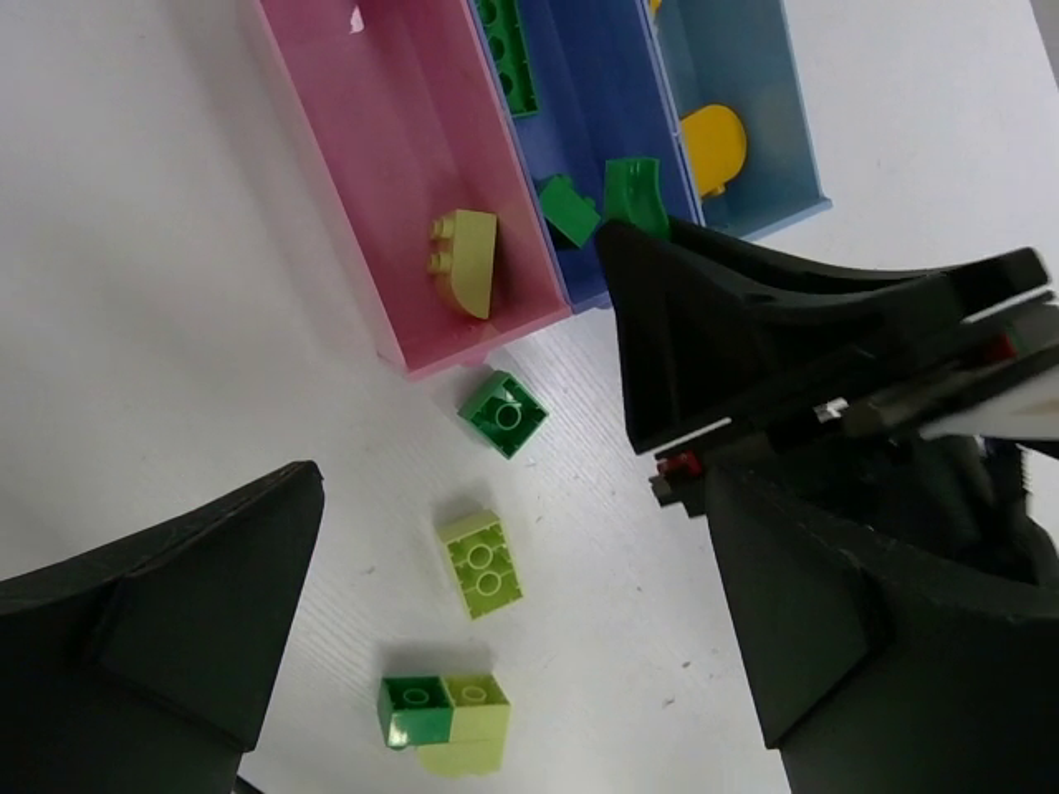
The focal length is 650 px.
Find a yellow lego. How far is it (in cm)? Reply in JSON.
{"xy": [465, 232], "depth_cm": 28.8}
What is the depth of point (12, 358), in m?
0.260
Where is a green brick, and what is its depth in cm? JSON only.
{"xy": [417, 710], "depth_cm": 32.1}
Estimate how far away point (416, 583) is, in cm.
34.1
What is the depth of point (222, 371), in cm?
29.1
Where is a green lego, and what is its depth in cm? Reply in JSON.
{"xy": [502, 409], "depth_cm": 33.0}
